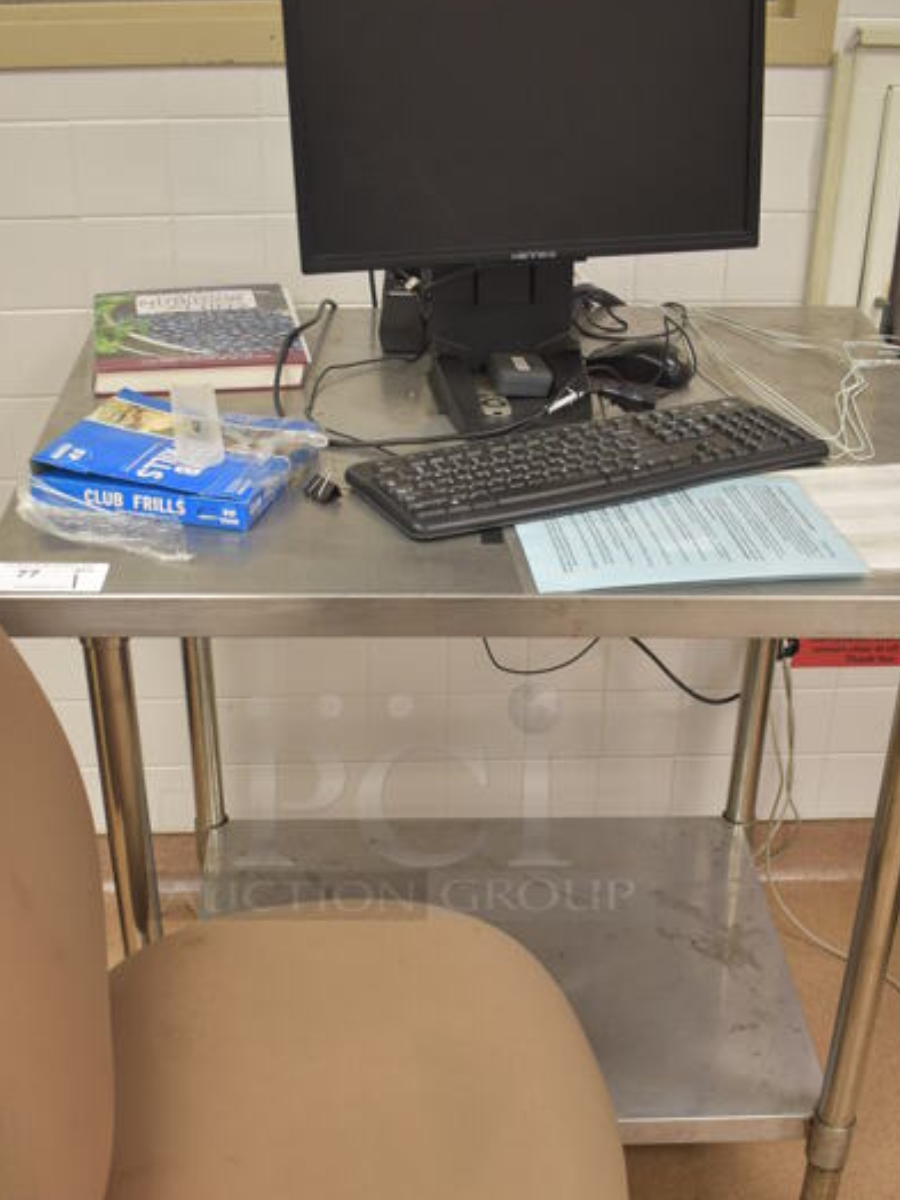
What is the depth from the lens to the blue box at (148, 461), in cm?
141.5
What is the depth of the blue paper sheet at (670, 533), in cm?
135.6
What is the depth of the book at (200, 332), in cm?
170.9
